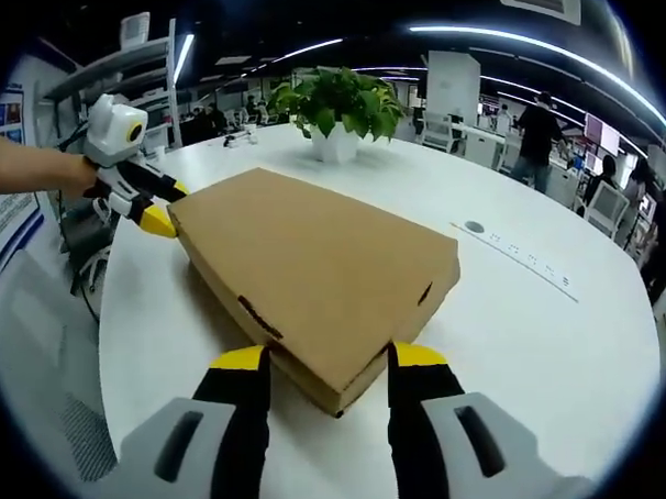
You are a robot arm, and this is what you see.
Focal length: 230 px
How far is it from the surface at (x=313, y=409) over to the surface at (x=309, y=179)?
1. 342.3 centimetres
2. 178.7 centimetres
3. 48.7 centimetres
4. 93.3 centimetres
3.

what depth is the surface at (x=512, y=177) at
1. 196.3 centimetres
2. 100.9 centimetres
1.

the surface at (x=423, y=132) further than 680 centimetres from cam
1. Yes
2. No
2.

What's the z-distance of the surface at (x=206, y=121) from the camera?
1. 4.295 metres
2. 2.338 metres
2.

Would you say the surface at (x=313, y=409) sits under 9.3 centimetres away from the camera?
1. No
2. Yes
1.

